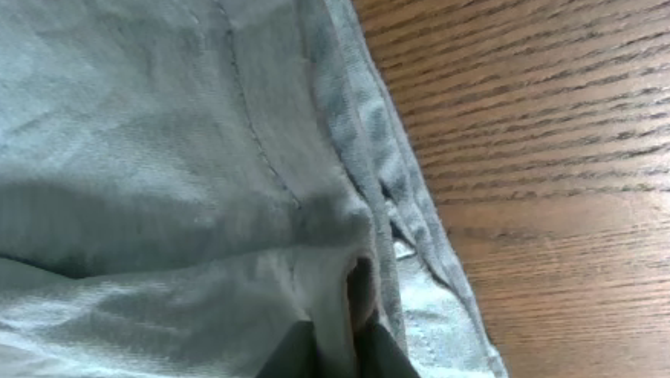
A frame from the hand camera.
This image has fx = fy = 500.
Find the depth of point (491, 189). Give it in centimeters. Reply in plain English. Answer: In this image, the depth of point (491, 189) is roughly 12.0 centimeters.
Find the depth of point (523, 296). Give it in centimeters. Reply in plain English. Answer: In this image, the depth of point (523, 296) is roughly 14.2 centimeters.
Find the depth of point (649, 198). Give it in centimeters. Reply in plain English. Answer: In this image, the depth of point (649, 198) is roughly 11.2 centimeters.
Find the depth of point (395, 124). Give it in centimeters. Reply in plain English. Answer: In this image, the depth of point (395, 124) is roughly 11.3 centimeters.
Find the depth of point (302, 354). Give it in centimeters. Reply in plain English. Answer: In this image, the depth of point (302, 354) is roughly 7.9 centimeters.
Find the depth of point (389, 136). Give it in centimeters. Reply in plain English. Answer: In this image, the depth of point (389, 136) is roughly 11.4 centimeters.
